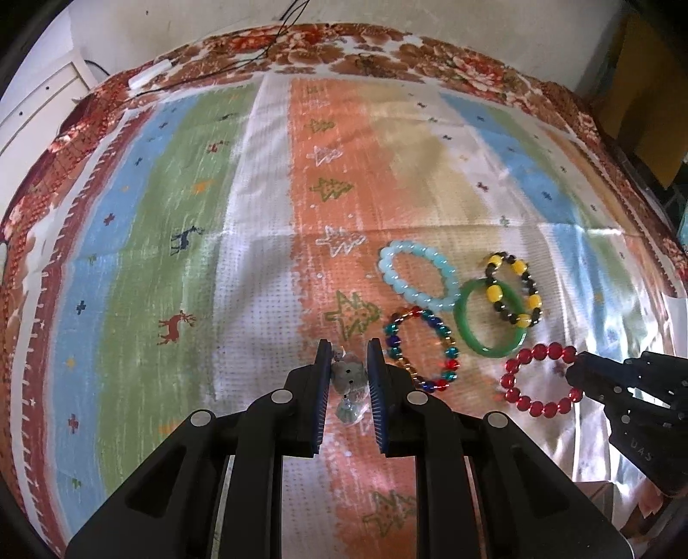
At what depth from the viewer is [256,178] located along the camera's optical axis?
254 millimetres

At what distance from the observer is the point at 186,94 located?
367mm

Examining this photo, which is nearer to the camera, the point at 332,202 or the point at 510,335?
the point at 510,335

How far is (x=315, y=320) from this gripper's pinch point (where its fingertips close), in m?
0.06

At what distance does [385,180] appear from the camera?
0.27 meters

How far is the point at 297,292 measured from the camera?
19.6 centimetres

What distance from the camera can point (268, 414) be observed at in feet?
0.23

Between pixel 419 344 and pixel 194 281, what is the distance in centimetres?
18.4

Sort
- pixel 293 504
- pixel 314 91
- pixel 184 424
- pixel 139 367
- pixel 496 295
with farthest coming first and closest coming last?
pixel 314 91 → pixel 496 295 → pixel 139 367 → pixel 293 504 → pixel 184 424

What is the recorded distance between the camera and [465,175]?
11.53 inches

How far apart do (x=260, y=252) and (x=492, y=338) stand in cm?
20.8

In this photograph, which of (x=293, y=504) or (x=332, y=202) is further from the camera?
(x=332, y=202)

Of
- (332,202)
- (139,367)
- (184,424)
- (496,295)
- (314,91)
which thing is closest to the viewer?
(184,424)

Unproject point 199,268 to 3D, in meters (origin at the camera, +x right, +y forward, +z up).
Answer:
(-0.123, 0.194, 0.013)

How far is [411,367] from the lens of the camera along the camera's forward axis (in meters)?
0.18

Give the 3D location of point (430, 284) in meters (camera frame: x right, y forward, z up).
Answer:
(0.068, 0.214, 0.000)

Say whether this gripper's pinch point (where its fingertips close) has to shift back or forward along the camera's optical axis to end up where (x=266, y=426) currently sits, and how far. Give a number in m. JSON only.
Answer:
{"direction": "back", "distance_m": 0.067}

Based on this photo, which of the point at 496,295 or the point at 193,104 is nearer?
the point at 496,295

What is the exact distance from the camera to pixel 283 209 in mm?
236

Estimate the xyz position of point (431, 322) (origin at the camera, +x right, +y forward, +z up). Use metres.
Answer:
(0.064, 0.198, -0.030)

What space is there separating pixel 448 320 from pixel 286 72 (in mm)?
570

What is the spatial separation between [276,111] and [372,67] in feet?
1.13

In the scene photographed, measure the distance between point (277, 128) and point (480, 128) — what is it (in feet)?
1.18

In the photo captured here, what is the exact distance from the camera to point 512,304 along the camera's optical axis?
212 mm

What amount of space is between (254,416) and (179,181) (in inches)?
11.36

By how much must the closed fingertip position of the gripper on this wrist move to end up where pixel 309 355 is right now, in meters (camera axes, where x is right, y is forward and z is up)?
(-0.027, 0.044, -0.014)

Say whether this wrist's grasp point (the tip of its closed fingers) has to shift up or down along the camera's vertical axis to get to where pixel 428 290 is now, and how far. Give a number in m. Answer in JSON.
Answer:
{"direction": "up", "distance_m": 0.029}
